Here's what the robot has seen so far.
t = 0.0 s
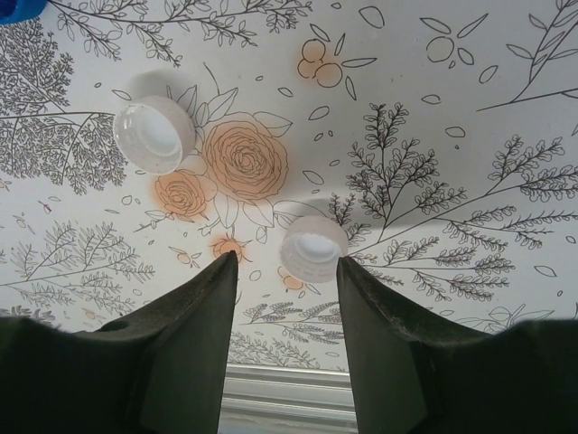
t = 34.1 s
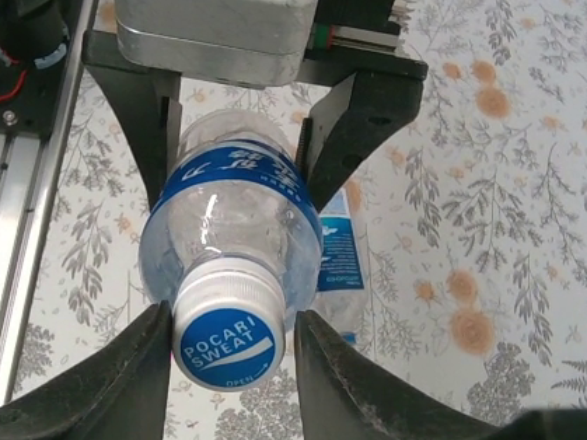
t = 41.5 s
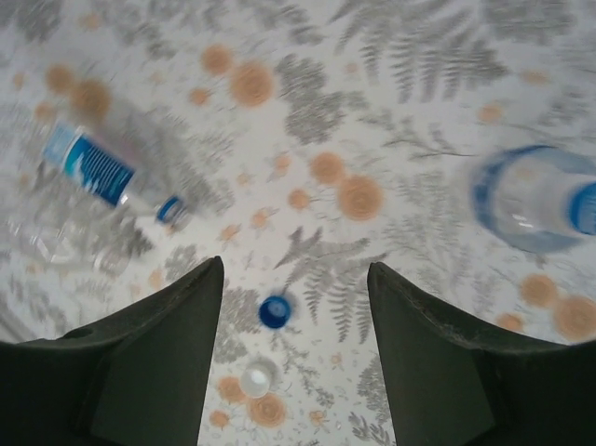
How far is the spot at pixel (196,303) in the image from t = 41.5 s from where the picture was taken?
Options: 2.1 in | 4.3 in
4.3 in
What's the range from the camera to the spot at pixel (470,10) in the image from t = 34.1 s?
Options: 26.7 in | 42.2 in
26.7 in
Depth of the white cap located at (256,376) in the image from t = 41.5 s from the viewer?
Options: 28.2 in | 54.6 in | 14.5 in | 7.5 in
14.5 in
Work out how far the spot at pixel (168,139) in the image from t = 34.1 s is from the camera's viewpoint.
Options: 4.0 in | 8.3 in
8.3 in
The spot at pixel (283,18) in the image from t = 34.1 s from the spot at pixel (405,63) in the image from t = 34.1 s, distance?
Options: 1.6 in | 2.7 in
2.7 in
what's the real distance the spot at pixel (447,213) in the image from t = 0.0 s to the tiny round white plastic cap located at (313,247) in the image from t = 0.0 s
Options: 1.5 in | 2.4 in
2.4 in
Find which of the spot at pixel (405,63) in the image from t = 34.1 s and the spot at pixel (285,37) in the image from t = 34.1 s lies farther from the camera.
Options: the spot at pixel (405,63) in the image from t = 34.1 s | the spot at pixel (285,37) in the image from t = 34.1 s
the spot at pixel (405,63) in the image from t = 34.1 s
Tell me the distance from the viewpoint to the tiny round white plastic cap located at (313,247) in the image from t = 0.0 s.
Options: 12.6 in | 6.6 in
6.6 in
